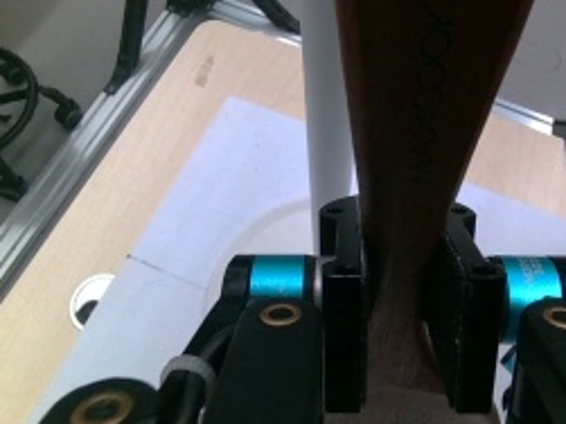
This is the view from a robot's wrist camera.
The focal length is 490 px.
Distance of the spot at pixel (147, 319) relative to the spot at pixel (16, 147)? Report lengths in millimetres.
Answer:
996 millimetres
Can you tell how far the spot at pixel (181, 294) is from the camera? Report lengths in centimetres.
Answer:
45.0 centimetres
